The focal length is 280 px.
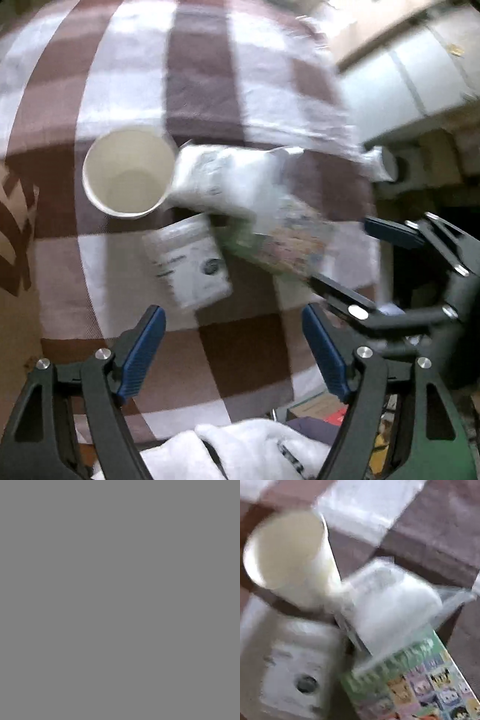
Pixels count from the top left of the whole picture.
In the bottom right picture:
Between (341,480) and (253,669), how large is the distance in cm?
24.2

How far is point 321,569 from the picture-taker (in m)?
0.207

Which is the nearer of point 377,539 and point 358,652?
point 358,652

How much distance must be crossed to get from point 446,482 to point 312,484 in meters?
0.166

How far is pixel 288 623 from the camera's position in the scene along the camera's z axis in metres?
0.216

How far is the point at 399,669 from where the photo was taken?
0.179 metres

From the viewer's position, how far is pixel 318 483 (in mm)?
337

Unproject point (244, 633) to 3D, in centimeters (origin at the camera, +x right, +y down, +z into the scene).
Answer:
(-12.1, 2.8, 26.8)

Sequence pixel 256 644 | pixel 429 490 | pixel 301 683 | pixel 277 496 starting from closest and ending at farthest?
pixel 301 683
pixel 256 644
pixel 429 490
pixel 277 496

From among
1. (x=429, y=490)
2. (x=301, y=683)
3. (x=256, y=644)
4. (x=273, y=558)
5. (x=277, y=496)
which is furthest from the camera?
(x=277, y=496)

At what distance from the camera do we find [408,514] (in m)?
0.285

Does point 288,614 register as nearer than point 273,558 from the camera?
No

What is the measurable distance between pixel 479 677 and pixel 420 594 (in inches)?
3.64

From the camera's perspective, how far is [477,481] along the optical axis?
0.957ft

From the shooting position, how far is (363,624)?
0.177 meters

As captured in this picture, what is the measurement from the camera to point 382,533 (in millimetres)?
280

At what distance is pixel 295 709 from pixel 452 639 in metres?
0.140

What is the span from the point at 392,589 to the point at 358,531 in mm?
122

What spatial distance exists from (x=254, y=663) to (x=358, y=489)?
225 millimetres

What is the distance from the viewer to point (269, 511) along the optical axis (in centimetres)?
33.5

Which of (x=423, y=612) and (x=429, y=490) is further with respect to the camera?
(x=429, y=490)

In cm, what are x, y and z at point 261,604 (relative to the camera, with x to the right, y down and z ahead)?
(-10.3, 0.1, 27.7)

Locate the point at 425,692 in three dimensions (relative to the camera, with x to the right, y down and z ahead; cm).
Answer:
(4.3, 6.1, 16.9)
